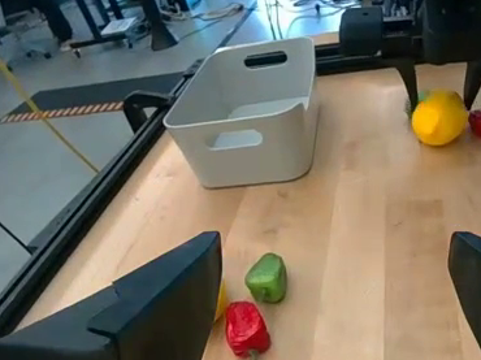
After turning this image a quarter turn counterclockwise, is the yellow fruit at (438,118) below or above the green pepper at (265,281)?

above

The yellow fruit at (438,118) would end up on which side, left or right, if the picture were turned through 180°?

left

